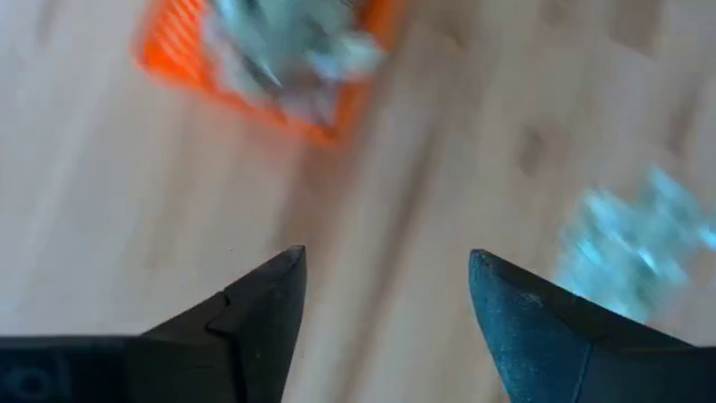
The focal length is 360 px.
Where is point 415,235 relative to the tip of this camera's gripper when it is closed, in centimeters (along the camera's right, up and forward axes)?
(2.7, -0.2, 13.7)

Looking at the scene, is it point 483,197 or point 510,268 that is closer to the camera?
point 510,268

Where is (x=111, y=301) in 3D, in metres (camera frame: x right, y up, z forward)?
(-0.157, -0.061, 0.225)

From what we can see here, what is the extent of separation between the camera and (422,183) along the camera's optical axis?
24.9cm

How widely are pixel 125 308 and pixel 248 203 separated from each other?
0.330ft

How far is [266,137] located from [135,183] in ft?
0.288

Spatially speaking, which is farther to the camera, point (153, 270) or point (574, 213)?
point (574, 213)

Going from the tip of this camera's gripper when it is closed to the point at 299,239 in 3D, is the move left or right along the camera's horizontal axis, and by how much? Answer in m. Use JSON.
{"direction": "left", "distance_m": 0.051}

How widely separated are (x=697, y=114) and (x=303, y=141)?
29.4cm

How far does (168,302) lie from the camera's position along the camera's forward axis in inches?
9.01

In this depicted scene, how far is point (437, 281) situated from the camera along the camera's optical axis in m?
0.247

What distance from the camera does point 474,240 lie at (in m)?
0.250

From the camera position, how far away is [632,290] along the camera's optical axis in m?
0.252

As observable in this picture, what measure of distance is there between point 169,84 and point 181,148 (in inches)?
1.68

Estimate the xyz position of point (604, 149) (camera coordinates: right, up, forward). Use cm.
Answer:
(17.8, 4.1, 26.2)

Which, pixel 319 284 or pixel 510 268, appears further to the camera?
pixel 319 284

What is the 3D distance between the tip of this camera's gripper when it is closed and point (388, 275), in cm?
13.7

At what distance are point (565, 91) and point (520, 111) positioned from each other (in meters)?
0.038

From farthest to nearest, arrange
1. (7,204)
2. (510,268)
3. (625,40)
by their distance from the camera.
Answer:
(625,40) → (7,204) → (510,268)

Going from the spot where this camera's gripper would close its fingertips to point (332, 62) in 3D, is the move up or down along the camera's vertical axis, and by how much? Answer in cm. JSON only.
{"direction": "up", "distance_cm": 10.2}

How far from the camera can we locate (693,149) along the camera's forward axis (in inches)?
10.58

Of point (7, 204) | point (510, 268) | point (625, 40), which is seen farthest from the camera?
point (625, 40)

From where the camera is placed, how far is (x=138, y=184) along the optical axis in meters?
0.230

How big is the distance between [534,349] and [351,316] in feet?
0.575

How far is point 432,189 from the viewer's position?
24.9 cm

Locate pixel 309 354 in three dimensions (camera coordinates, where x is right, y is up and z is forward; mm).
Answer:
(-34, -97, 236)

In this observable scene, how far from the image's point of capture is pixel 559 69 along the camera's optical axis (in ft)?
0.860
